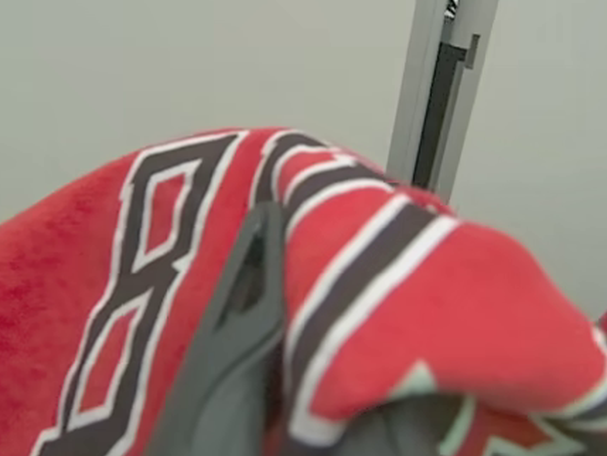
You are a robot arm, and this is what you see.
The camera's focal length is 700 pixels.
point (275, 164) depth (from camera):
0.109 m
front-most of point (50, 50), point (215, 218):
point (215, 218)
point (594, 228) depth estimate:
0.774 m
true distance point (388, 257) to point (594, 228):
0.765 m
point (85, 119) distance from point (215, 218):
0.601 m
d(point (275, 164), point (50, 50)):
0.599 m
